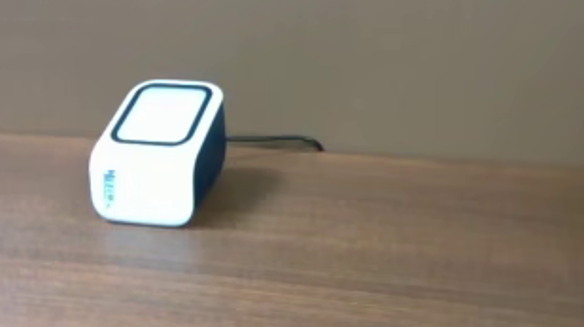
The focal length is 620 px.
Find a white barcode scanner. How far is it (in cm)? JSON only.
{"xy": [157, 157], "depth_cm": 48.3}
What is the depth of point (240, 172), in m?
0.59
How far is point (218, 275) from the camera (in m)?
0.44
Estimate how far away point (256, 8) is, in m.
0.58
